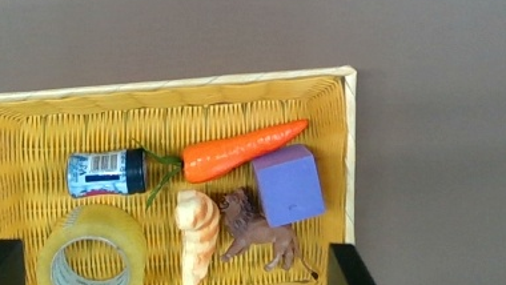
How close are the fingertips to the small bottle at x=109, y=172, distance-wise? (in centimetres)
37.5 centimetres
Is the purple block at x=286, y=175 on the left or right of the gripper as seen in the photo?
right
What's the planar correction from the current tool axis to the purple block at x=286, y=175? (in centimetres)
right 8.5 centimetres, down 8.7 centimetres
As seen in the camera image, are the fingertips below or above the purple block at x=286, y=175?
below
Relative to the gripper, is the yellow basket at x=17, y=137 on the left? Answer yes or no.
yes
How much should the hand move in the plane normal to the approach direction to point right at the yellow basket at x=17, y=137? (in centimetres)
left 19.9 centimetres, down 6.2 centimetres
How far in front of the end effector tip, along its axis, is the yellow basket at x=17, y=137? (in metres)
0.391 metres
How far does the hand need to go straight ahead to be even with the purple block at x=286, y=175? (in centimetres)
34.0 centimetres
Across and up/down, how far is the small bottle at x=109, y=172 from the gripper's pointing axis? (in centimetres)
left 9.3 centimetres, down 8.8 centimetres
